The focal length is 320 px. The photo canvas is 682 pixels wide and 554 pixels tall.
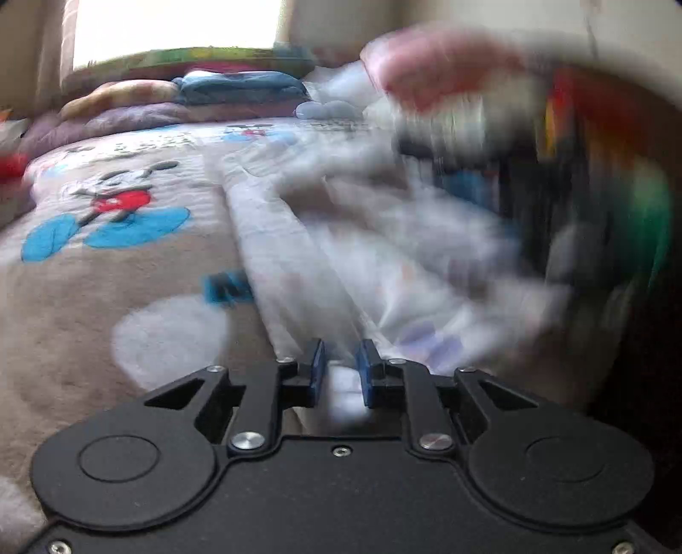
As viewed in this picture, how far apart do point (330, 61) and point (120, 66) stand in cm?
121.8

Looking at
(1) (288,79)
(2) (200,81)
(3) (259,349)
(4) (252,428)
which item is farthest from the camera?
(1) (288,79)

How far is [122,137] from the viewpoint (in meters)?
0.87

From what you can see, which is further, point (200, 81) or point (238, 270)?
point (200, 81)

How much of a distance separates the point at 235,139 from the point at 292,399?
0.80 meters

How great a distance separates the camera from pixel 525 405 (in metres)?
0.07

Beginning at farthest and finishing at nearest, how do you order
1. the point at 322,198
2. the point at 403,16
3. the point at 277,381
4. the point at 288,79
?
1. the point at 403,16
2. the point at 288,79
3. the point at 322,198
4. the point at 277,381

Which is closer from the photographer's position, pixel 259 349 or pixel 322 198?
pixel 259 349

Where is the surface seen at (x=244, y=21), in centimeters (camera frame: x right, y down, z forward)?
(-57.3, -147.8, 134.9)

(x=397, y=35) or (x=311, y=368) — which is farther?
(x=397, y=35)

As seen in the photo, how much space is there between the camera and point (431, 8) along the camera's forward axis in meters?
1.34

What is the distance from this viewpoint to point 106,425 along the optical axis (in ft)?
0.17

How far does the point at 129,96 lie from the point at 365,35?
142.6cm

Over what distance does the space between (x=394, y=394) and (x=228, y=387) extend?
5.1 cm

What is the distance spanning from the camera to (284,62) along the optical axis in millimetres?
1469

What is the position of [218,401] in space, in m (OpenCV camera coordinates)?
(-0.034, 0.035, 0.077)

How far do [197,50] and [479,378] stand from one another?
6.033ft

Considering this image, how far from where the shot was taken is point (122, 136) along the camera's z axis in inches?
34.63

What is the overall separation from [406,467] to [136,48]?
2016 mm

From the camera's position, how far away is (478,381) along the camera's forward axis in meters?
0.09

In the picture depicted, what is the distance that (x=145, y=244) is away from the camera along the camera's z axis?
0.24m

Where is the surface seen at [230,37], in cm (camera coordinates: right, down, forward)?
(-64.7, -136.4, 137.1)

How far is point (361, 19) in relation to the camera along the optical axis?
150.2 cm
